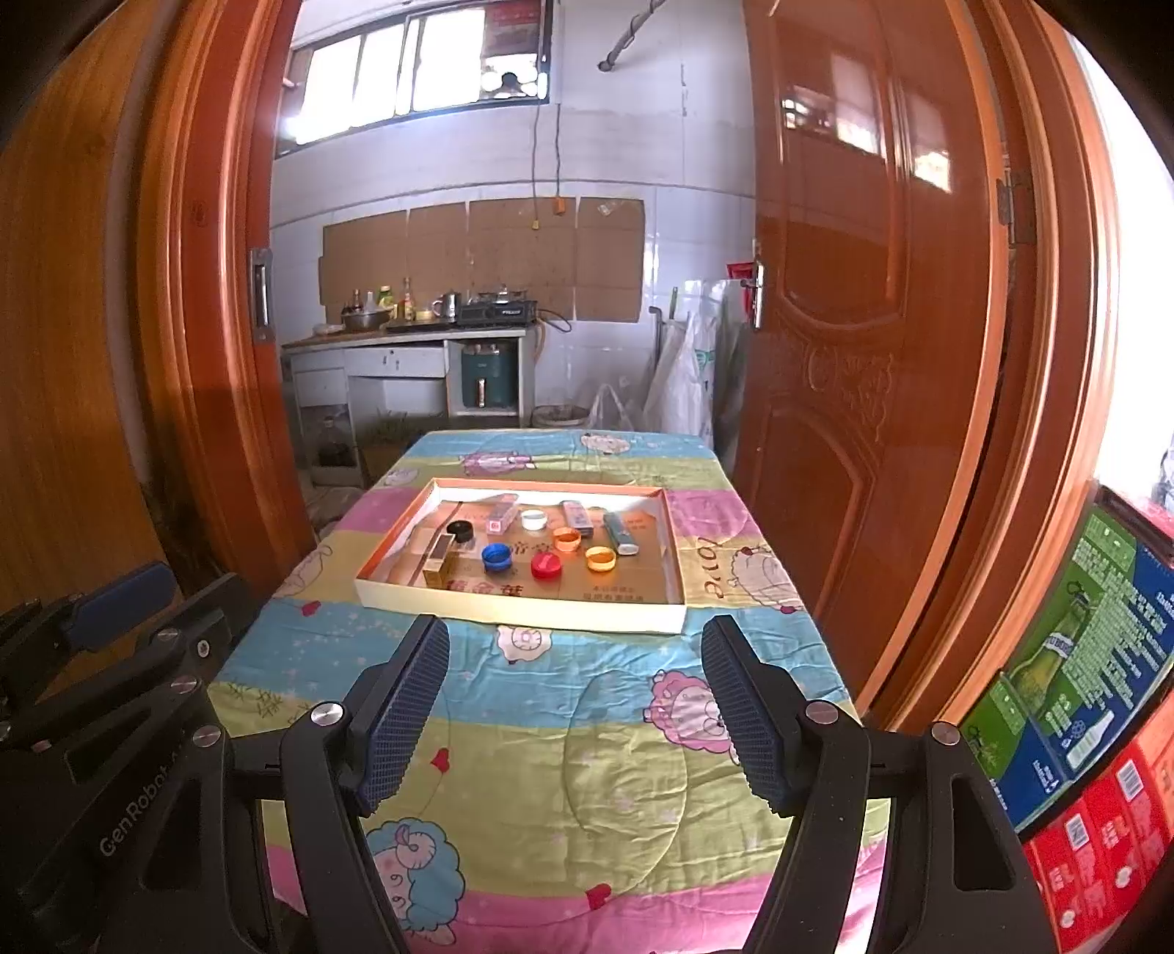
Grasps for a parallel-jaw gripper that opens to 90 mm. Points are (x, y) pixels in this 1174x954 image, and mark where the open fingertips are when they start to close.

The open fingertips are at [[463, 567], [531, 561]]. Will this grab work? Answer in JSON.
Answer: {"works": true}

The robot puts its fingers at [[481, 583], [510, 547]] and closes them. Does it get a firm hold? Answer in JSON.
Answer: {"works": true}

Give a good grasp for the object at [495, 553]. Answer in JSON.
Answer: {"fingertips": [[472, 567], [522, 562]]}

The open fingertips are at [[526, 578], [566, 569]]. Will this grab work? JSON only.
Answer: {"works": true}

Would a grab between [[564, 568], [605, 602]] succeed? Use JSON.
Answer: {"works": false, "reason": "finger_hits_object"}

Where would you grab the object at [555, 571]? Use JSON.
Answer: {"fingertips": [[527, 567], [565, 578]]}

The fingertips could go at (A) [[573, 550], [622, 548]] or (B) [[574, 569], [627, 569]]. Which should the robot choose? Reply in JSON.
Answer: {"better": "B", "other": "misses"}

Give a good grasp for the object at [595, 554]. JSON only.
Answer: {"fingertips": [[570, 566], [630, 567]]}

